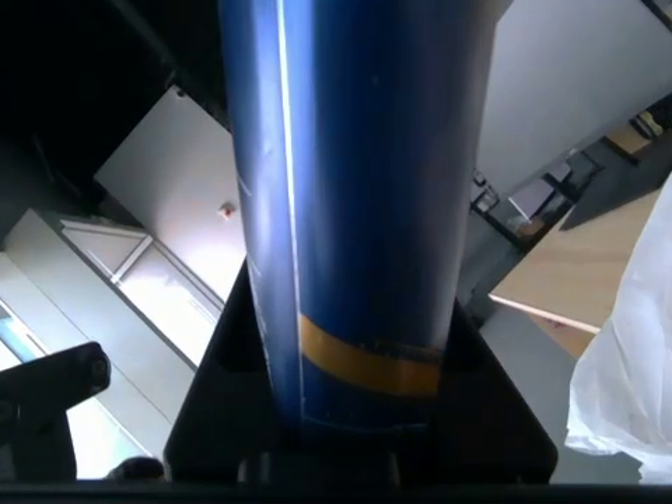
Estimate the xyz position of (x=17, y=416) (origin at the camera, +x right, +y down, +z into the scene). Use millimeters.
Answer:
(-126, 65, 170)

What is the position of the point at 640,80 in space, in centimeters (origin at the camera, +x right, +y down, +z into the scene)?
(45.2, -25.7, 71.5)

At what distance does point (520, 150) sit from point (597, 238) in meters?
0.293

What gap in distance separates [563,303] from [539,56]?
0.435m

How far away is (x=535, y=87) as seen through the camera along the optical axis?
89.1 centimetres

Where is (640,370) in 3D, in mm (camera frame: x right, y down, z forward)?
(237, 93, 375)

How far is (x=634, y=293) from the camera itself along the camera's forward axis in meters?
0.429

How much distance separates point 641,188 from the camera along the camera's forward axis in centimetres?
78.7

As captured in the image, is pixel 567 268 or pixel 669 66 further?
pixel 567 268

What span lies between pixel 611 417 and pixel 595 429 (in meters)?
0.022

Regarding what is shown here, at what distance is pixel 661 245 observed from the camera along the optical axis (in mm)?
441

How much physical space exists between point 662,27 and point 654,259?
0.401 metres

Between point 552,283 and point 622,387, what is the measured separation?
536 millimetres

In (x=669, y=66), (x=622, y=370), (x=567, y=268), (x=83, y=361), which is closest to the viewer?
(x=83, y=361)

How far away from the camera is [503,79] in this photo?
3.092ft

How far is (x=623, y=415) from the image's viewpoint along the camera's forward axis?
1.106ft

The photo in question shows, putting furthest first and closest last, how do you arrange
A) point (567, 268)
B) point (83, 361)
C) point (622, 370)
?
point (567, 268) → point (622, 370) → point (83, 361)

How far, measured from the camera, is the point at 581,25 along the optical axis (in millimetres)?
738

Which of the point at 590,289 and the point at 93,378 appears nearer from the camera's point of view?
the point at 93,378

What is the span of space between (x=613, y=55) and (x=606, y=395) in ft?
1.941

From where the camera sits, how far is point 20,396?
173 mm

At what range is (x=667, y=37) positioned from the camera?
0.651 m
